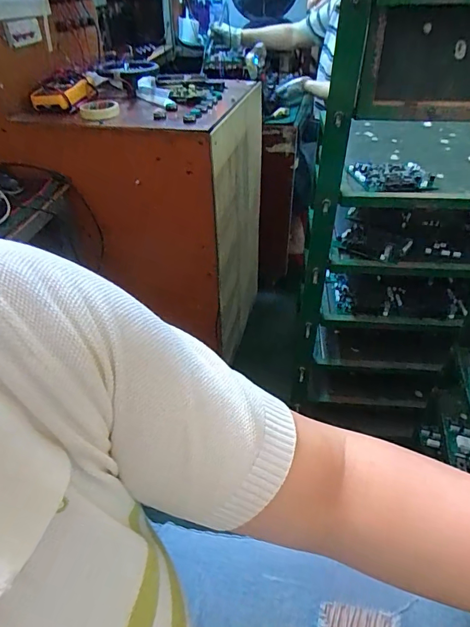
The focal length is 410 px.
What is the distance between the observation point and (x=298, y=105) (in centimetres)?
155.9

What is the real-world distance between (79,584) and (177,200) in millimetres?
903

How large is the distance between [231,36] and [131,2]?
0.582 metres

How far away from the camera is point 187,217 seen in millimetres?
1025

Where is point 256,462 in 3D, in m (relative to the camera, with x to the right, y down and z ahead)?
(0.013, 0.089, 0.247)

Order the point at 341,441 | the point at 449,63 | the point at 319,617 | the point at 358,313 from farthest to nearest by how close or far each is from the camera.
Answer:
the point at 358,313 → the point at 449,63 → the point at 319,617 → the point at 341,441

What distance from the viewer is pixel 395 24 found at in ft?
1.843

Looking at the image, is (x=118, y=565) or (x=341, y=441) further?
(x=341, y=441)

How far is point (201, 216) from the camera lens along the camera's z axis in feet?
3.305

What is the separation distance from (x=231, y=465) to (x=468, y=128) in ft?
3.385

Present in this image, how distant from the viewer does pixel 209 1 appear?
75.04 inches

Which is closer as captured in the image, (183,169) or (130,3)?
(183,169)

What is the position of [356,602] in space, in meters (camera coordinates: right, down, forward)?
(0.107, 0.255, 0.364)

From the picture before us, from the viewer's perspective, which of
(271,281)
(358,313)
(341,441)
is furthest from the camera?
(271,281)

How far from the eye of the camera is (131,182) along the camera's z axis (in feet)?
3.339

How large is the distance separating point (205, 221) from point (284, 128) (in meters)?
0.599

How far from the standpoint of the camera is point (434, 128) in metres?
1.000

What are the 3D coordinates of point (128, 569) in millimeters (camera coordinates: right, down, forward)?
(-57, 137, 221)

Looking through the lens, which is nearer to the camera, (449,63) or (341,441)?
(341,441)

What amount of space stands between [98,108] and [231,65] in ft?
2.316

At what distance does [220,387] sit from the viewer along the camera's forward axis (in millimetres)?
254

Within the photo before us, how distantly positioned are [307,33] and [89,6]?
88.7 centimetres

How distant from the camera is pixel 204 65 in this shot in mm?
1512
